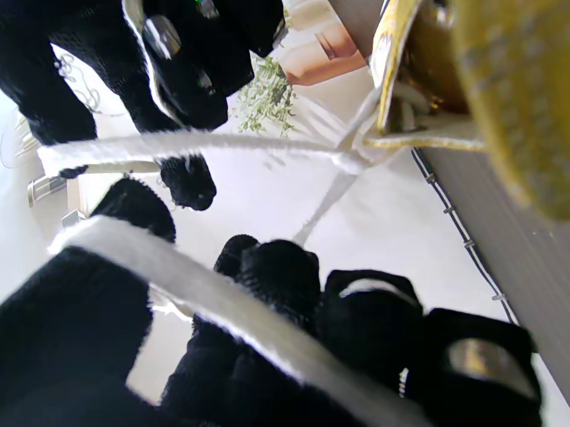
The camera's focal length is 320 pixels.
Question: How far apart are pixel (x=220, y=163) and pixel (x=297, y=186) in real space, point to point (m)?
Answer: Roughly 0.133 m.

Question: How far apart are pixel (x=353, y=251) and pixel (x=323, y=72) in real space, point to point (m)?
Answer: Roughly 0.287 m.

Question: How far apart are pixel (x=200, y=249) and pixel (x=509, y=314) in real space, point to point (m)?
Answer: Roughly 0.413 m.

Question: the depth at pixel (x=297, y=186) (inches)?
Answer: The depth is 19.3 in.

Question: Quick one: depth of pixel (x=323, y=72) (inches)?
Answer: I'd say 20.6 in.

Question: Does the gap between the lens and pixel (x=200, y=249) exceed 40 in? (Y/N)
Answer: N

